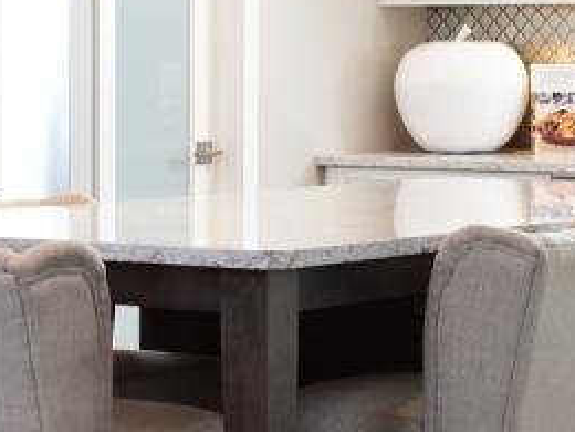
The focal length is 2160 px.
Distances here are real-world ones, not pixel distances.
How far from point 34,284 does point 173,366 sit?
0.91m

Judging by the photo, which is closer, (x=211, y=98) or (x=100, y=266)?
(x=100, y=266)

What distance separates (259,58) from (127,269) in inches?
126

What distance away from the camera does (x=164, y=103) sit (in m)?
6.25

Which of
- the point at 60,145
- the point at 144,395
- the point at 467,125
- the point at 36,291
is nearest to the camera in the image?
the point at 36,291

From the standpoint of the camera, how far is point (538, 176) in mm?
6312

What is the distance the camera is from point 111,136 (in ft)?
19.5

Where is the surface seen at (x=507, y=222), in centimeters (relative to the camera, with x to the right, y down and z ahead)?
(37, 1, 370)

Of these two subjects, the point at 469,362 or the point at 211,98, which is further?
the point at 211,98

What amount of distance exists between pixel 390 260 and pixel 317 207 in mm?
624

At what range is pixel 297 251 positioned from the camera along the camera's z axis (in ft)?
10.3

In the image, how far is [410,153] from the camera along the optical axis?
6830mm

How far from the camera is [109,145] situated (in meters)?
5.93

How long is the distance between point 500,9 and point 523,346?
3.77 meters

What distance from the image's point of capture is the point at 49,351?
3.01 meters

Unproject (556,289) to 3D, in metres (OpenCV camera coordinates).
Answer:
(0.41, 0.11, 3.36)

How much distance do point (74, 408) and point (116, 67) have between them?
305 centimetres

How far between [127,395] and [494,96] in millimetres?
3141

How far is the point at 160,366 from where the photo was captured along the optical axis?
12.6 feet

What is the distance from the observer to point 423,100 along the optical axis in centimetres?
673

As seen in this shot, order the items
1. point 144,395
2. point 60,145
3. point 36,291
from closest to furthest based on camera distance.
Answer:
point 36,291 → point 144,395 → point 60,145

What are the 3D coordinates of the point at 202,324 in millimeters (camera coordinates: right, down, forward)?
(-166, 211, 4209)

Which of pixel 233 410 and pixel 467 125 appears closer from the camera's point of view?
pixel 233 410
